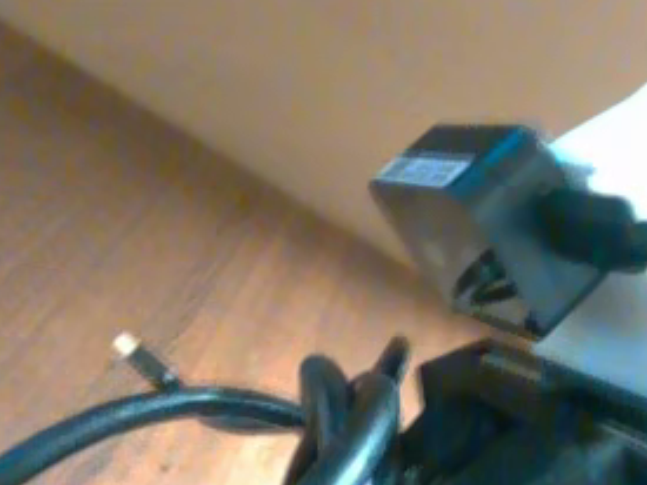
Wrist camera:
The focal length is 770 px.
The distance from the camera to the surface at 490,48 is 74.5 cm.
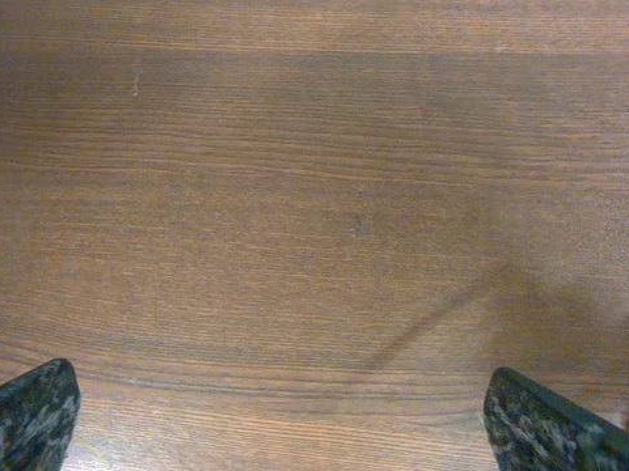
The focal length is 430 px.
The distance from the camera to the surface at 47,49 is 35.7 cm.
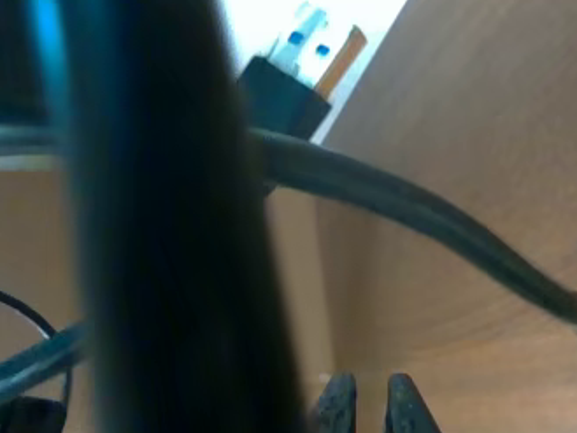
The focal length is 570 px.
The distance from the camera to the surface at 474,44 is 54.9 cm.
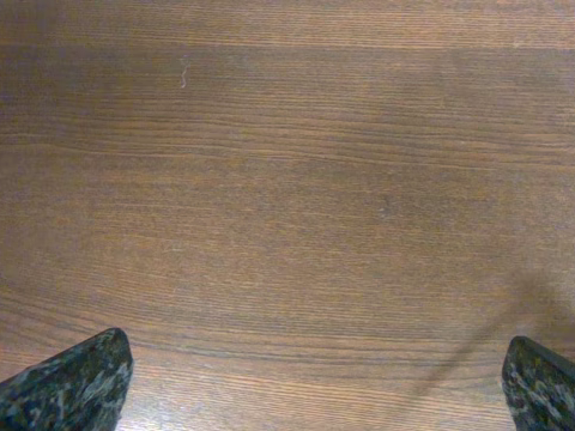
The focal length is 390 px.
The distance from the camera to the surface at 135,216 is 35.2 cm.
